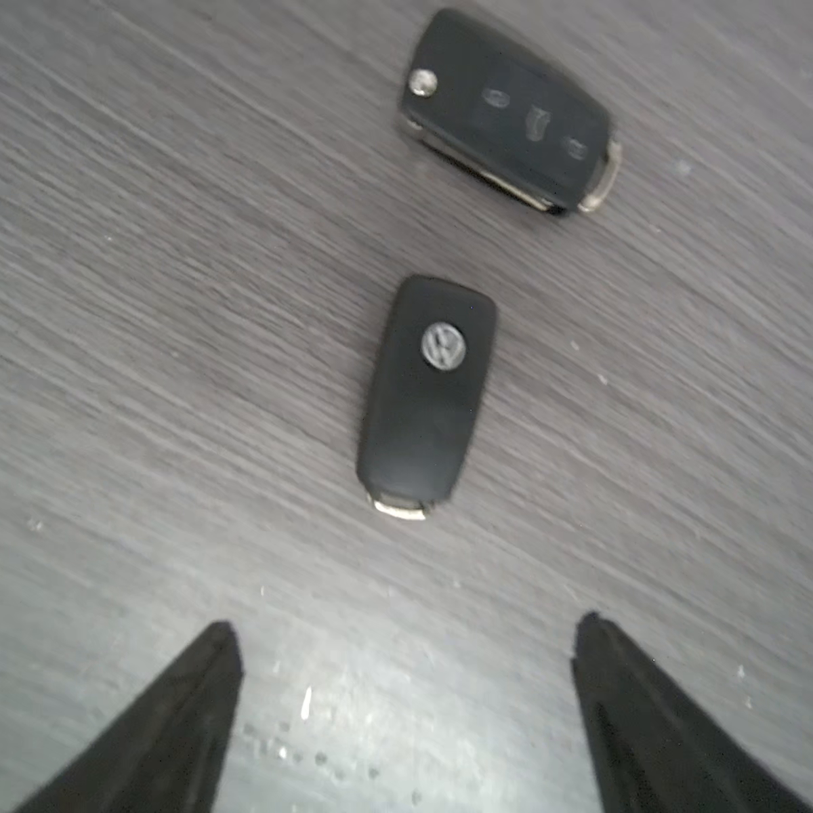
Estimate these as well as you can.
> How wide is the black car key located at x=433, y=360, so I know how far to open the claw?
3.1 centimetres
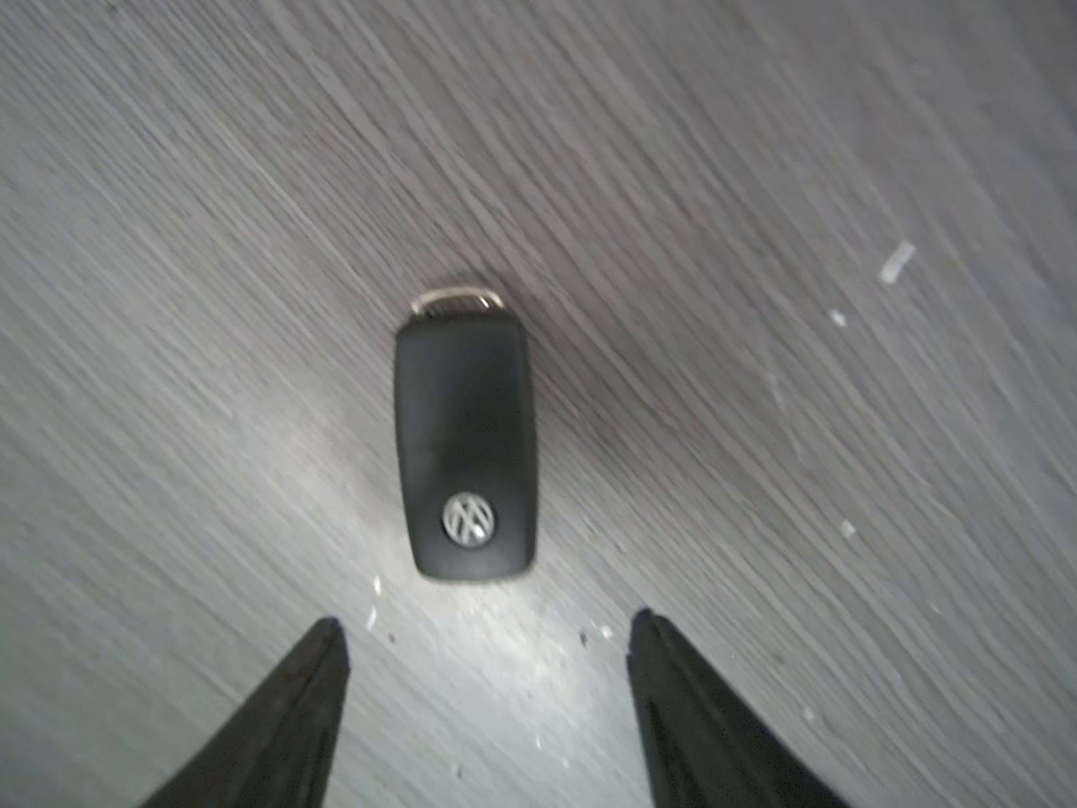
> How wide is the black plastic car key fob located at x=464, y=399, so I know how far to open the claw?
3.2 centimetres
